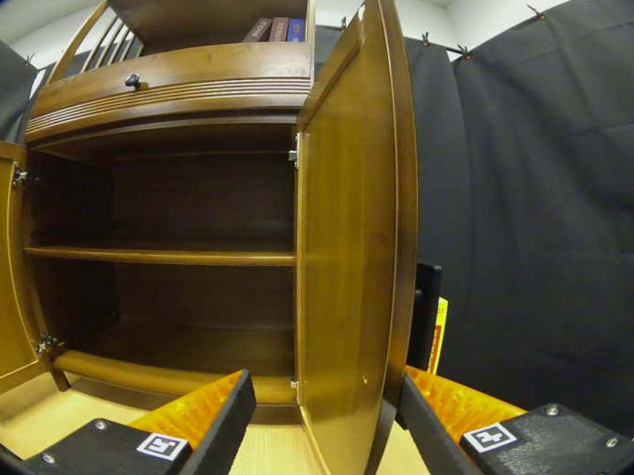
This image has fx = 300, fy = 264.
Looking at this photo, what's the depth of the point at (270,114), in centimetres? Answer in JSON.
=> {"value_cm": 39.4}
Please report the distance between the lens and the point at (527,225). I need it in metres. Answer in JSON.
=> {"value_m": 0.823}
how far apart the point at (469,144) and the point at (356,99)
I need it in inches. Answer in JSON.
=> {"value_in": 42.6}
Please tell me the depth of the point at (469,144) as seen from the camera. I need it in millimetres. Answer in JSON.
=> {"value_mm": 1006}
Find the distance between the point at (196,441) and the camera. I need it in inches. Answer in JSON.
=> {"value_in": 2.8}
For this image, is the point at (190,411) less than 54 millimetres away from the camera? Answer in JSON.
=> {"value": false}
